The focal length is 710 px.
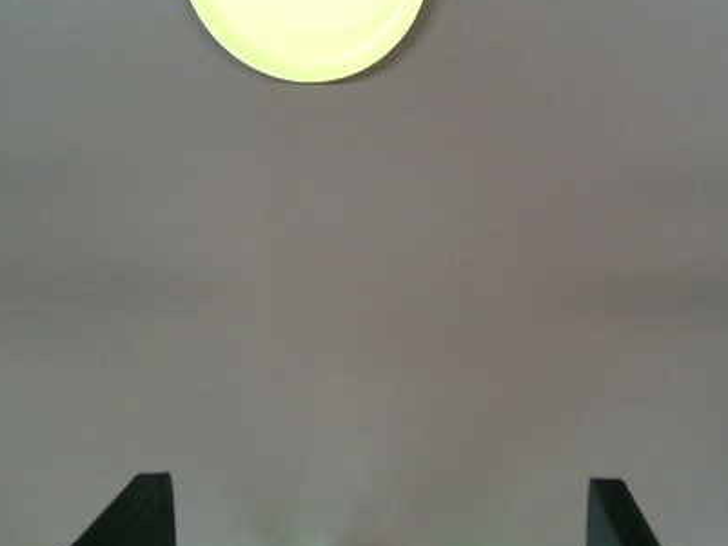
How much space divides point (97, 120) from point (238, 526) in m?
0.414

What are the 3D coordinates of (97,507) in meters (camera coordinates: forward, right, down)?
(0.740, -0.264, 0.233)

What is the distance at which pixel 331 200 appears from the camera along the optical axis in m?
0.588

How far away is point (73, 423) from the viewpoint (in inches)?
27.73

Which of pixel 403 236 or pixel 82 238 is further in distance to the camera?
pixel 82 238

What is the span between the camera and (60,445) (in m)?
0.716

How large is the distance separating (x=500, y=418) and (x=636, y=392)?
0.126 m

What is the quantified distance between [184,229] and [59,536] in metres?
0.373

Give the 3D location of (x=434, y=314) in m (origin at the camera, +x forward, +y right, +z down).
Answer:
(0.615, 0.063, 0.036)

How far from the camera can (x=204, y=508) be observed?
0.725 metres

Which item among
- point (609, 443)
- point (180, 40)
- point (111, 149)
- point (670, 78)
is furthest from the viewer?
point (609, 443)

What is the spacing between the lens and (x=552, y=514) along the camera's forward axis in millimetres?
679

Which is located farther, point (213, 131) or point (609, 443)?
point (609, 443)

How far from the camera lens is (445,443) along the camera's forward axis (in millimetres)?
663

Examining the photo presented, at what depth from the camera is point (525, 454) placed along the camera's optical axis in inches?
25.86

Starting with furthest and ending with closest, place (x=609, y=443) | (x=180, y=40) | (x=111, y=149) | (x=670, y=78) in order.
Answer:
(x=609, y=443) > (x=111, y=149) > (x=180, y=40) > (x=670, y=78)

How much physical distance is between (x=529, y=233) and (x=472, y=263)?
2.14 inches

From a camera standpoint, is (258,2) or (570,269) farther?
(570,269)

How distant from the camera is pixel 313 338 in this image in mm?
639

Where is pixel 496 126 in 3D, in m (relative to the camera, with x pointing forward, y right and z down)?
(0.547, 0.105, -0.117)

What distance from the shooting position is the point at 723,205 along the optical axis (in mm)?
546

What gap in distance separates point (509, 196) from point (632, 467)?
29.2cm

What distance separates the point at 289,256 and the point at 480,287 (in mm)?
165
